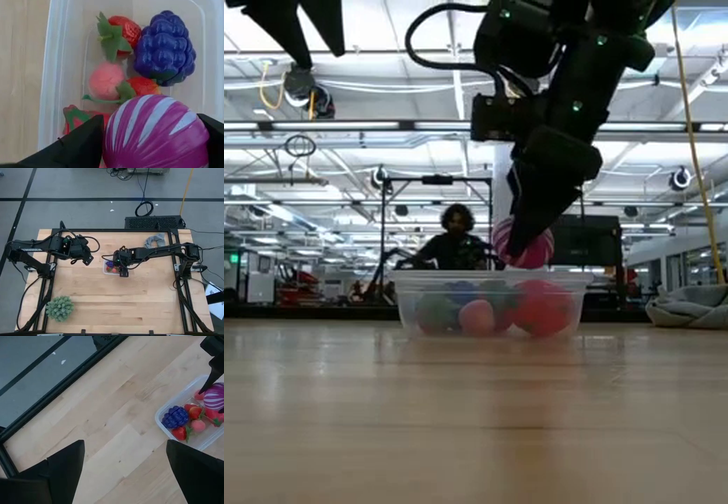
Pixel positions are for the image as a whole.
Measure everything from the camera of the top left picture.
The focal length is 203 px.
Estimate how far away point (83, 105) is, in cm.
17.6
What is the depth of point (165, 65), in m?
0.144
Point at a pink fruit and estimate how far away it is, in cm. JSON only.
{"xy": [106, 79], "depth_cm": 15.1}
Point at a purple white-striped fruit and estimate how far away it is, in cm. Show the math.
Pixel: (155, 146)
Opposite edges: (103, 146), (207, 148)
Span in the image = √((207 − 103)² + (148 − 146)²) = 104 px
True span ≈ 4.4 cm
Distance = focal length × true span ÷ span in the image = 203 × 4.4 ÷ 104 = 8.6 cm
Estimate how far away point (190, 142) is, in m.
0.080
